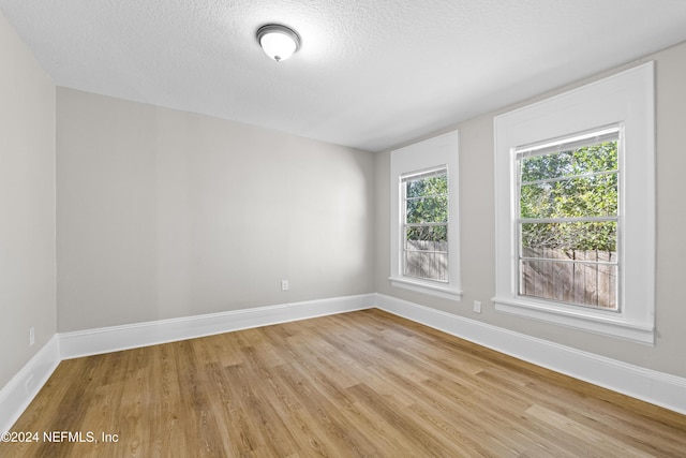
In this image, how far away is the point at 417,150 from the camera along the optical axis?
13.2 feet

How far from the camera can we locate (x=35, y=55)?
223 cm

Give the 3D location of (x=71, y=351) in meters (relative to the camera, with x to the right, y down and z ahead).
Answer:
(-2.55, 1.15, 2.71)

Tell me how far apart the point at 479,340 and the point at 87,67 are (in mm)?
4465

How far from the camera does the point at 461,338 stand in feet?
10.8

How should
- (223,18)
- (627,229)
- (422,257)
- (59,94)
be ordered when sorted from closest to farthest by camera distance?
(223,18) < (627,229) < (59,94) < (422,257)

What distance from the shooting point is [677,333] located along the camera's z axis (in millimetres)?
1994

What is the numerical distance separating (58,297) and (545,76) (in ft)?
15.6

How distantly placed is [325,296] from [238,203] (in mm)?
1802

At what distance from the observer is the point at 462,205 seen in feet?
11.2

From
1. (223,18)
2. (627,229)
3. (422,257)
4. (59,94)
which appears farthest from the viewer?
(422,257)

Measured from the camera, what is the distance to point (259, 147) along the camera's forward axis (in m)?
3.74

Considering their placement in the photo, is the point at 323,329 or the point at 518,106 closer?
the point at 518,106

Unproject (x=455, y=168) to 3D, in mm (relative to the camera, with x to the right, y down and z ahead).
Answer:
(1354, -726, 3492)

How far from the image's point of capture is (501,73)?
241 centimetres

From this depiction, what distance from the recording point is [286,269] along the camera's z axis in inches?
155

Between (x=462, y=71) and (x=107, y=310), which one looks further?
(x=107, y=310)

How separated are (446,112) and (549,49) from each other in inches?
45.8

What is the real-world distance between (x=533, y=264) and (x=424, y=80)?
2.06 meters

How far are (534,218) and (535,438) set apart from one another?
190cm

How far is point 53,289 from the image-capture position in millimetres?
2613

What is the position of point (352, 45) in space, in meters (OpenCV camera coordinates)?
(0.07, -1.33, 2.09)

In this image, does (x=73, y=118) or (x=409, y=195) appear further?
(x=409, y=195)
